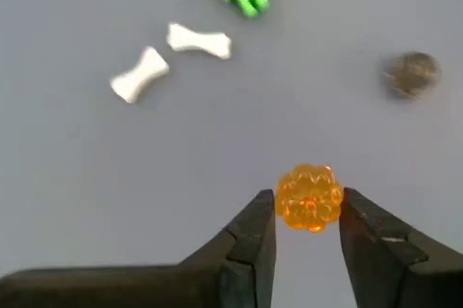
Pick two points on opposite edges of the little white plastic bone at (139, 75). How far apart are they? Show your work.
Physical size ≈ 2.4 cm
Edges: (119, 95), (160, 56)
Apparent size = √((160 − 119)² + (95 − 56)²) = 57 px
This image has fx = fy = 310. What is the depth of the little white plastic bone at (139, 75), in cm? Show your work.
Distance = focal length × physical size / apparent size = 310 × 2.4 / 57 = 13.1 cm
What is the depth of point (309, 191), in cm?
9.9
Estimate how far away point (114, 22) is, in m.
0.128
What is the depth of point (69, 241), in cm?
14.6
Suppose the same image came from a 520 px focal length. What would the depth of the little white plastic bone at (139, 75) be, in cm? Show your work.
Distance = focal length × physical size / apparent size = 520 × 2.4 / 57 = 21.9 cm
